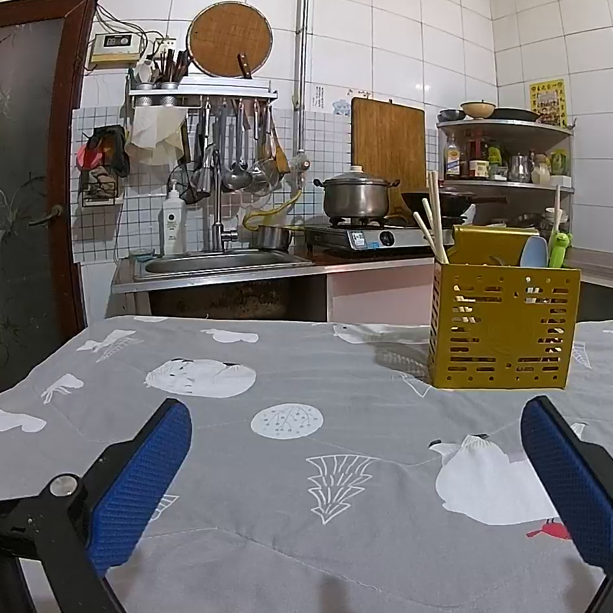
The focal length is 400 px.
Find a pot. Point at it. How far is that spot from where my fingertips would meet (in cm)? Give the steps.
Where the fingertips would meet: at (352, 394), depth ≈ 13.1 cm
Pot: at (357, 195), depth ≈ 141.7 cm
Forward = object depth - fingertip depth = 141.7 - 13.1 = 128.6 cm
Right of the fingertips ≈ 1.6 cm
Down from the fingertips ≈ -37.3 cm
Straight-line distance = sqrt(forward^2 + right^2 + down^2) = sqrt(128.6^2 + 1.6^2 + (-37.3)^2) = 133.9 cm
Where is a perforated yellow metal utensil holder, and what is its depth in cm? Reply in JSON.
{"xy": [504, 325], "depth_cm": 38.7}
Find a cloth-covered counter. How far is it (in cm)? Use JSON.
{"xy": [341, 501], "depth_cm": 23.4}
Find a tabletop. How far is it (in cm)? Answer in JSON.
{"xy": [289, 501], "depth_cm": 23.2}
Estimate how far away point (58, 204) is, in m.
1.209
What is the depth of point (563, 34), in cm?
173.6
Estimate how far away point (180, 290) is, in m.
1.060
